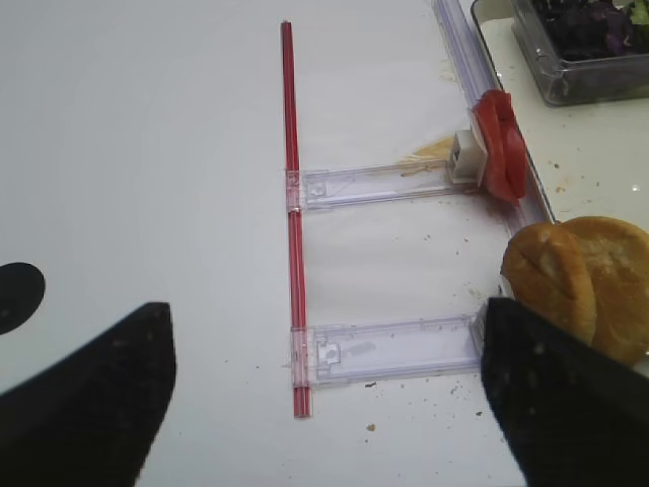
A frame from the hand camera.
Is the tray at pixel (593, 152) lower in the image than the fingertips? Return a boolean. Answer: false
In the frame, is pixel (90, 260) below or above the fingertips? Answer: above
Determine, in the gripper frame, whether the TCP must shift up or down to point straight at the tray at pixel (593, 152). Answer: down
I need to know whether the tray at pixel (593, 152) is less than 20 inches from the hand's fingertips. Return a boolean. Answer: true
